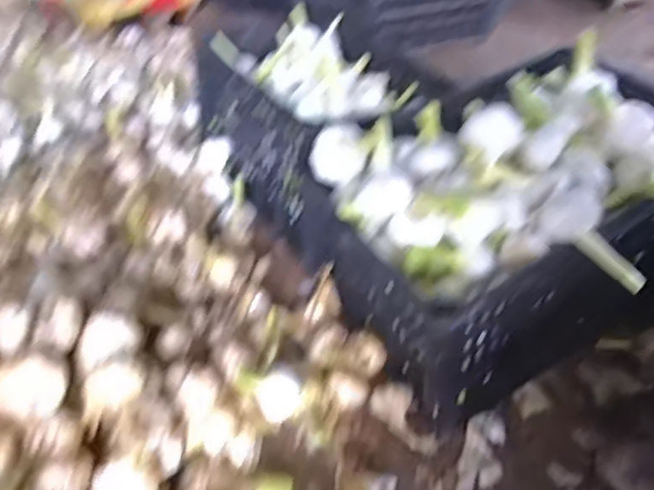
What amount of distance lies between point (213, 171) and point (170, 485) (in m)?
0.559

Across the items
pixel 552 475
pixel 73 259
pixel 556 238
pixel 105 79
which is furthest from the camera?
pixel 105 79

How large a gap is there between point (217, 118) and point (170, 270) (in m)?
0.371

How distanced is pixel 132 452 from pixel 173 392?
88mm

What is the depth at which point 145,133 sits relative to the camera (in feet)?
3.615

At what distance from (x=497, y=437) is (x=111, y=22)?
1.203 m

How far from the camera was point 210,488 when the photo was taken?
52.9 centimetres

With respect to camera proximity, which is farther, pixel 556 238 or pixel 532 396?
pixel 532 396

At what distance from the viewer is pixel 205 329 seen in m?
0.680

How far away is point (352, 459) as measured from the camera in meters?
0.621

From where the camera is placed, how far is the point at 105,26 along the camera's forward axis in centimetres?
131.3

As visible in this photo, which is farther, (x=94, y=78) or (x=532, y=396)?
(x=94, y=78)

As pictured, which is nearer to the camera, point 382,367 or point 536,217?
point 536,217

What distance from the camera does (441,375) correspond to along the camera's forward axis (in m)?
0.636

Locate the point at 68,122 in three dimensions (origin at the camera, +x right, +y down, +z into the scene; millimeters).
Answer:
(-532, -252, 1150)

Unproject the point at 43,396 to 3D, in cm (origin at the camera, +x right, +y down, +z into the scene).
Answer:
(-24.1, 12.9, 47.2)

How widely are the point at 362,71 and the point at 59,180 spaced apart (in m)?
0.520

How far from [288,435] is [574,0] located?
1887 mm

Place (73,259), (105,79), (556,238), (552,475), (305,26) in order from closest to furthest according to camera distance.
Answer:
(556,238) → (552,475) → (73,259) → (305,26) → (105,79)

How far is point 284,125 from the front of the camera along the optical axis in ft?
2.637

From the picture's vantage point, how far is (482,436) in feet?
2.034

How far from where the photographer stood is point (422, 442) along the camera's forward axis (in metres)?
0.618

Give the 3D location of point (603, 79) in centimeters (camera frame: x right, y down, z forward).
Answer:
(31.4, -18.7, 61.3)
